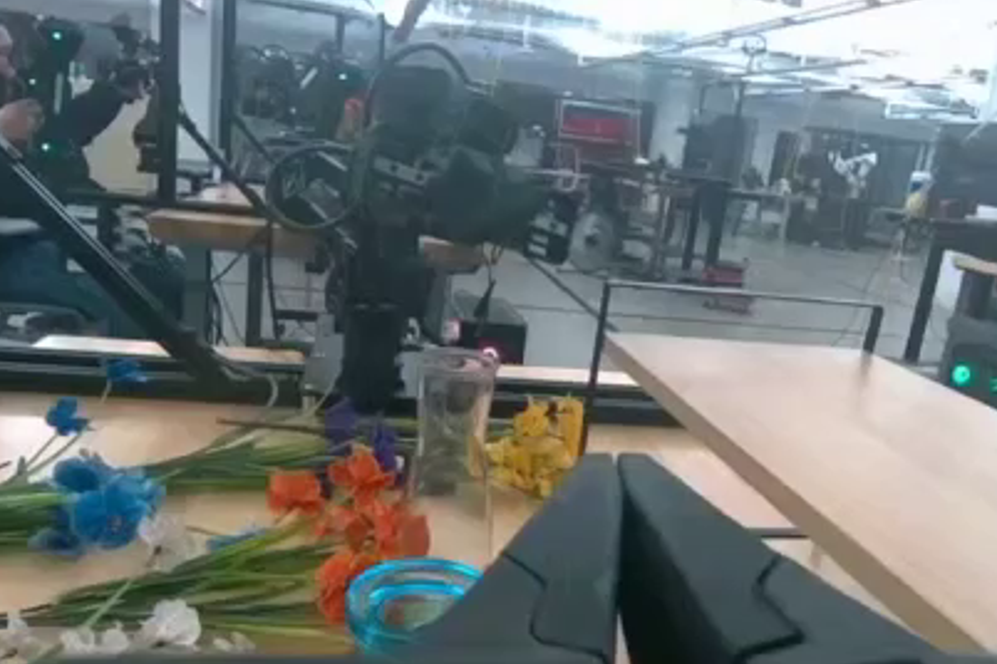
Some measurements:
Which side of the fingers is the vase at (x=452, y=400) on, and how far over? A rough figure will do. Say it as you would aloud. left: seven centimetres
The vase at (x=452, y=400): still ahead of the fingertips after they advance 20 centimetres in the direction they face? yes
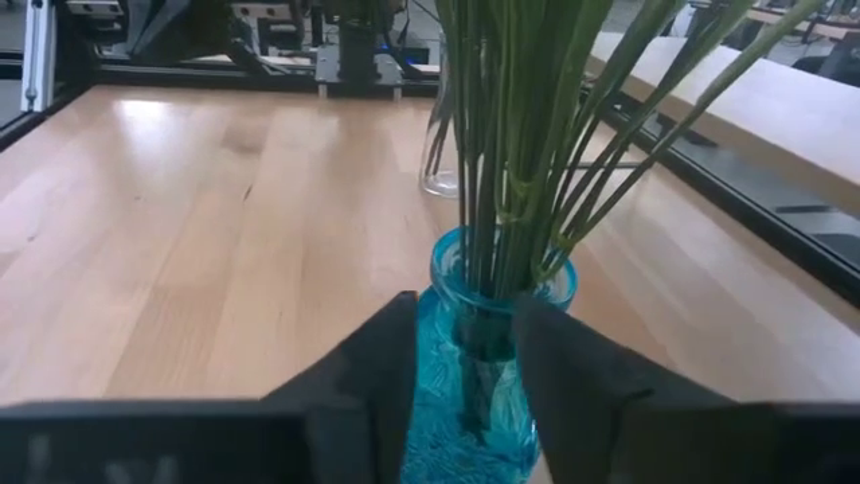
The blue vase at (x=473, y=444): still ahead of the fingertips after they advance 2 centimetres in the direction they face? no
